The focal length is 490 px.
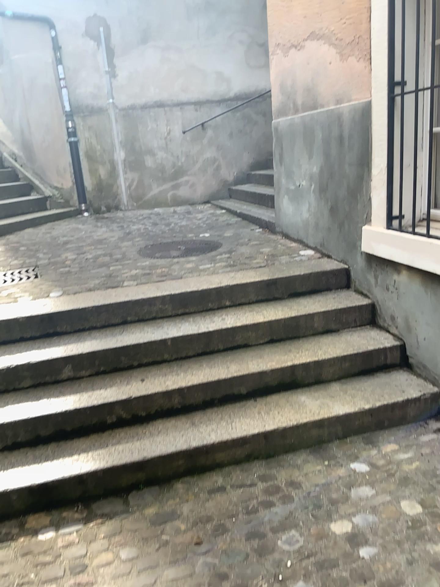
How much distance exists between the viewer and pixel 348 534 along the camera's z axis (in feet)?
6.00

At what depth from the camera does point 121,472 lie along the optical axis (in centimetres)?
219

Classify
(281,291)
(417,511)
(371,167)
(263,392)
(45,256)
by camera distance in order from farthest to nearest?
(45,256)
(281,291)
(371,167)
(263,392)
(417,511)

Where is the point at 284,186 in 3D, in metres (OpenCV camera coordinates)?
(0.55, -0.85, 4.13)

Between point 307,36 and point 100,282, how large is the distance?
2191mm

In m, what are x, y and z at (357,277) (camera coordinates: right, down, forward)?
(0.90, -0.06, 3.19)

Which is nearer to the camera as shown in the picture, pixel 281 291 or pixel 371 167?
pixel 371 167

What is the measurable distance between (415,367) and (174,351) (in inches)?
53.0

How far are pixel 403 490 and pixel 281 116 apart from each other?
9.70ft

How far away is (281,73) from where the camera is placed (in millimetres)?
3873

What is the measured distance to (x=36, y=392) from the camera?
8.25 ft

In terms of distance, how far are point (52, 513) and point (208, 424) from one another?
78cm

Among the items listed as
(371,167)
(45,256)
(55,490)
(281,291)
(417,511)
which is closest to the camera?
(417,511)

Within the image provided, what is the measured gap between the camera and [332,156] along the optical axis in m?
3.29

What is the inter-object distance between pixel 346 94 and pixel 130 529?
265cm

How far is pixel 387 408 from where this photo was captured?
249 cm

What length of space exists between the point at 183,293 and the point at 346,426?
121cm

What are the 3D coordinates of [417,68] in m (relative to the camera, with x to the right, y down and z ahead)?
(1.04, -1.15, 2.58)

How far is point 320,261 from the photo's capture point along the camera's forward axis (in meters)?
3.36

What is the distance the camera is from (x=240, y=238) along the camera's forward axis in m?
4.07

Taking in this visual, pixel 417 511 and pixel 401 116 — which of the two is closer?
pixel 417 511

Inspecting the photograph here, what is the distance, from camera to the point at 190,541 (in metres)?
1.86

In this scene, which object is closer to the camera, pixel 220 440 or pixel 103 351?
pixel 220 440
